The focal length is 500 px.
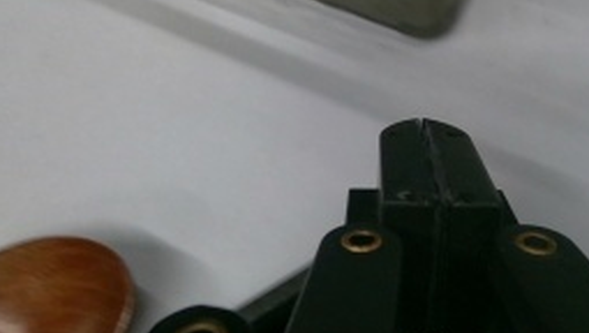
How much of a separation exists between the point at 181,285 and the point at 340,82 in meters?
0.071

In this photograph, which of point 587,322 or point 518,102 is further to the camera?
point 518,102

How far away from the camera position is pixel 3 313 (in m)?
0.138

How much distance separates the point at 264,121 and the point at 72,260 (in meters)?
0.060

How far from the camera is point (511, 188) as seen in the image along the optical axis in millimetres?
126

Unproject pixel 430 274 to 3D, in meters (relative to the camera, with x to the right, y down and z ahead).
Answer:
(0.020, 0.016, 0.074)

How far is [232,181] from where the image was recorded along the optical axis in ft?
0.476

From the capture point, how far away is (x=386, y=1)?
139 millimetres

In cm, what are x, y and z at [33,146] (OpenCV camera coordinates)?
(-7.8, -0.7, 16.5)

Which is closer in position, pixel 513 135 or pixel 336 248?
pixel 336 248

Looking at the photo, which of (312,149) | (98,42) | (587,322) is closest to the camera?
(587,322)

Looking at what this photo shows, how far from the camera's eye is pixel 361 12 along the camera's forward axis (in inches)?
5.97

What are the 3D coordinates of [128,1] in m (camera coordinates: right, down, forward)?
(-0.057, -0.057, 0.179)

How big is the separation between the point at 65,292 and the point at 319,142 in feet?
0.239

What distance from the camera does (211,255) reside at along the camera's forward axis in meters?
0.139

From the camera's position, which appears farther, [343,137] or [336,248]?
[343,137]

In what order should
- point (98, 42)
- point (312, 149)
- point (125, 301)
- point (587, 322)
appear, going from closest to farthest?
point (587, 322) → point (125, 301) → point (312, 149) → point (98, 42)

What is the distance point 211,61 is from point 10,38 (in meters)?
0.075

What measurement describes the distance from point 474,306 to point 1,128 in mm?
155

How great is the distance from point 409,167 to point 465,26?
85 mm

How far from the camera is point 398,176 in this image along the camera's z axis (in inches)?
3.12

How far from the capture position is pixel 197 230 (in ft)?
0.466

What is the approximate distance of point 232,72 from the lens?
0.521 ft
